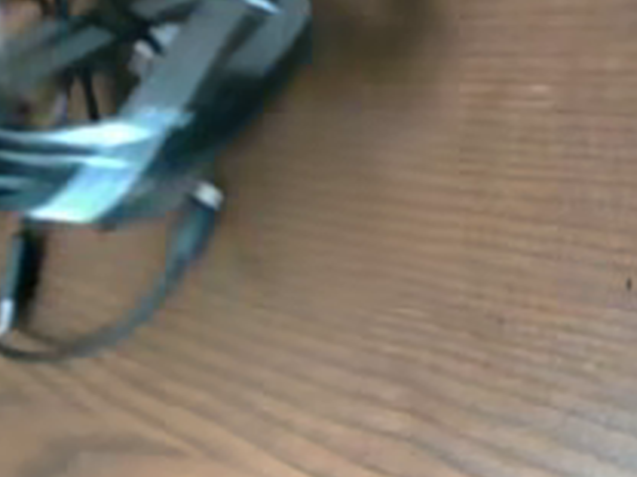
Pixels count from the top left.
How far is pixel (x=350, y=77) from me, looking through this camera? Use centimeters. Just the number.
31.2
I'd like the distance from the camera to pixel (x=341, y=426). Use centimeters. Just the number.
30.0
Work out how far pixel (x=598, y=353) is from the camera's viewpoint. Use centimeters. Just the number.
24.1
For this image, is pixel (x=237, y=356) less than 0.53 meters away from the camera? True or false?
True
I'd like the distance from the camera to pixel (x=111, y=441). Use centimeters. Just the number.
38.0
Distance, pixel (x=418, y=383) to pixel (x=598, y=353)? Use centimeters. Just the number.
5.9
